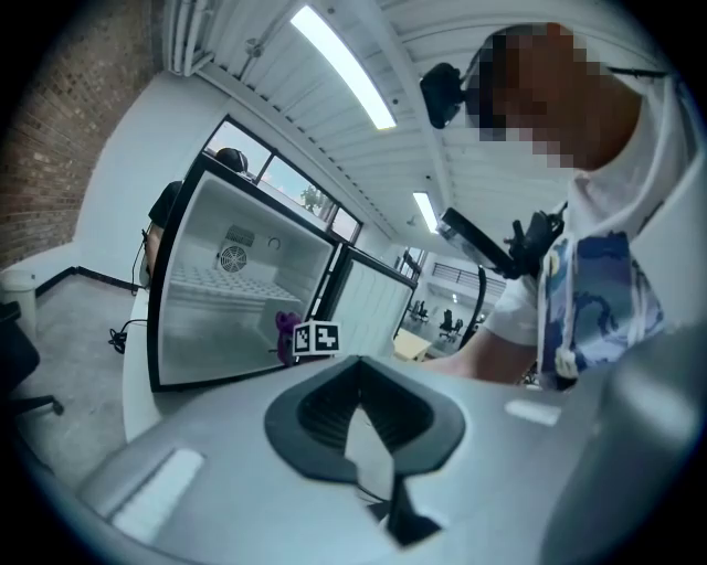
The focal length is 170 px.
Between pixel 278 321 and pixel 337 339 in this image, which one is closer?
pixel 337 339

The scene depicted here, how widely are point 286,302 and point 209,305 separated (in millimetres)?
239

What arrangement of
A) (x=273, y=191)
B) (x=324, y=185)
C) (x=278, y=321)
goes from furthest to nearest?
(x=324, y=185) → (x=273, y=191) → (x=278, y=321)

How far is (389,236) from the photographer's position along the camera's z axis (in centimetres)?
459.7

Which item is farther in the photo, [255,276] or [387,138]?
[387,138]

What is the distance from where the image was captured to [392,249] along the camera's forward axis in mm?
4900

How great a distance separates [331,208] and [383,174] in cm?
135.4

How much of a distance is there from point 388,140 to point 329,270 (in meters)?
2.100

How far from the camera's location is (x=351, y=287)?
1.572 ft

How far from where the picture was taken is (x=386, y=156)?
1979mm

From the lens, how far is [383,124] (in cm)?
110.9

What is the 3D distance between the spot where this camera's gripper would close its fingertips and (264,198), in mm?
301

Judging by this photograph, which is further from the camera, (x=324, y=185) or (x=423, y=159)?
(x=324, y=185)

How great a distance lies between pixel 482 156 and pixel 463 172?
0.371 metres

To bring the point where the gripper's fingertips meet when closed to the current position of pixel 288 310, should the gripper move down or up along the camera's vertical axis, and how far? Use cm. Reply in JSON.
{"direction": "down", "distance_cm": 5.2}

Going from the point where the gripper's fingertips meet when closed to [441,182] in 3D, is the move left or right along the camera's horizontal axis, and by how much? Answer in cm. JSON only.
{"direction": "right", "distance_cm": 103.7}

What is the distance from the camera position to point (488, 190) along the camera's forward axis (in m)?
1.703

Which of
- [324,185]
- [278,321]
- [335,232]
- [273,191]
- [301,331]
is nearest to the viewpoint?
[301,331]

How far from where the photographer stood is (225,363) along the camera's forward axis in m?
0.353

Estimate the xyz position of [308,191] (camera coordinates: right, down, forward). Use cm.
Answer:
(-89.2, -158.2, 283.4)

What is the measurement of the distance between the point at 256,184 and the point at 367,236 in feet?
8.919

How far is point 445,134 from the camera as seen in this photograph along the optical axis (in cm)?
127.1

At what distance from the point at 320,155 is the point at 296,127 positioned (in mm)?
594

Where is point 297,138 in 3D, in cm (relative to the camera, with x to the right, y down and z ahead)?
(-88.2, -206.3, 199.2)

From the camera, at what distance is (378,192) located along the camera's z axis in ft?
9.863

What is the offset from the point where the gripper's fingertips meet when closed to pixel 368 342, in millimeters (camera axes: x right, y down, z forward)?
(34, 191, 482)

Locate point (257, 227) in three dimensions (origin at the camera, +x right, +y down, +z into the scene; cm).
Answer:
(-29.3, -14.5, 44.3)
